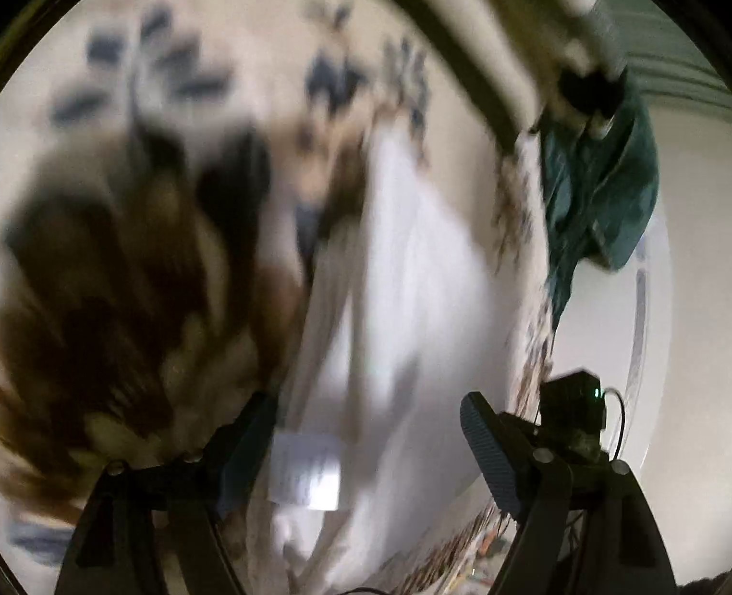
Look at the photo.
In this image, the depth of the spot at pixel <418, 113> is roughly 0.178 metres.
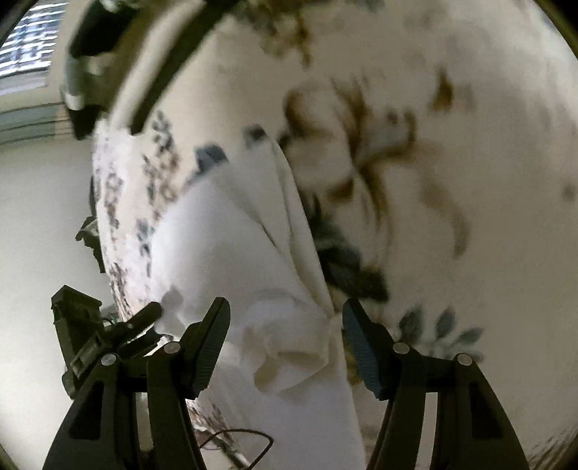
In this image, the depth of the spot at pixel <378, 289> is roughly 0.142 metres.
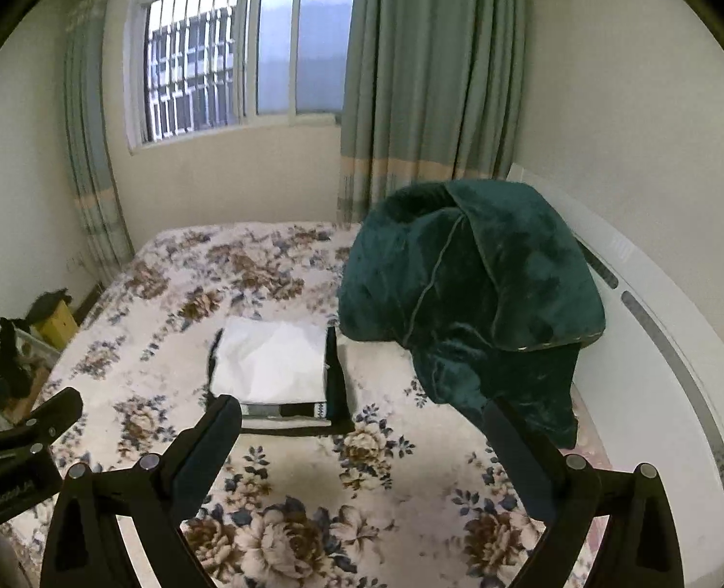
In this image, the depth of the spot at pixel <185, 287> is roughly 1.037 metres.
